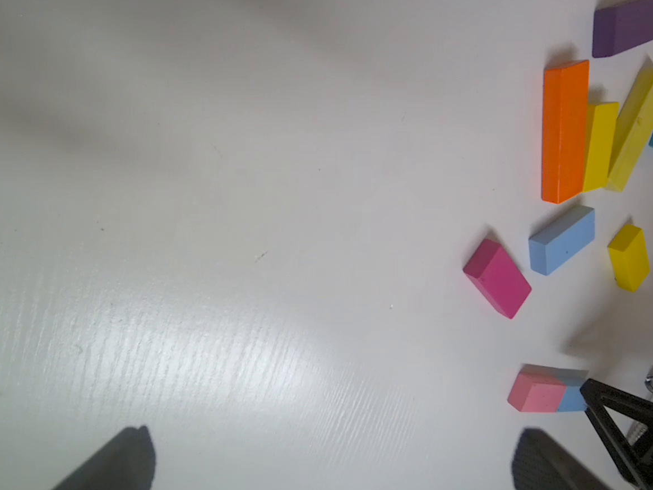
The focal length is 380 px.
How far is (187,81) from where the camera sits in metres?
0.158

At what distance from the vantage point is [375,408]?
0.874 ft

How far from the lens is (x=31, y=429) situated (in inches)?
6.74

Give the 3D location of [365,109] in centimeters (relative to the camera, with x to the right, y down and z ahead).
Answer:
(2.1, -6.8, 19.8)

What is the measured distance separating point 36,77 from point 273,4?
0.317 ft

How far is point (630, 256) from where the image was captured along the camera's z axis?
34.5 cm

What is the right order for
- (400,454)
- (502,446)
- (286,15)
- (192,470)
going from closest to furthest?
(286,15) → (192,470) → (400,454) → (502,446)

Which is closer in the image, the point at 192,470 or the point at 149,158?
the point at 149,158

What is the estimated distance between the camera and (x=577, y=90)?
0.246 m

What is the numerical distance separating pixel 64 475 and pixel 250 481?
0.100 m

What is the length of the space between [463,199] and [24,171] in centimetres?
23.1

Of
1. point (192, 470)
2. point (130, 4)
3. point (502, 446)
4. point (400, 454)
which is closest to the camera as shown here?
point (130, 4)

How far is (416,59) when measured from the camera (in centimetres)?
20.3

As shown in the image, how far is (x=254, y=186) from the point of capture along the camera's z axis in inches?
7.23

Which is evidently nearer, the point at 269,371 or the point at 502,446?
the point at 269,371

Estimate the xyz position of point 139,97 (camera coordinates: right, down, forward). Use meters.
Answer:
(-0.076, -0.056, 0.153)

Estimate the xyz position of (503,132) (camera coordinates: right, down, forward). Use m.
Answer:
(0.118, -0.071, 0.247)

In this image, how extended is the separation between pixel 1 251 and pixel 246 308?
0.338ft

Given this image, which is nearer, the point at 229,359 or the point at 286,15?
the point at 286,15

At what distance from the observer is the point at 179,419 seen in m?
0.201

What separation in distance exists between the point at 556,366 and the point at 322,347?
27.1 centimetres

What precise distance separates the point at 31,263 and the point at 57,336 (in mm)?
32

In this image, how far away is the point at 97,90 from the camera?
0.479 ft
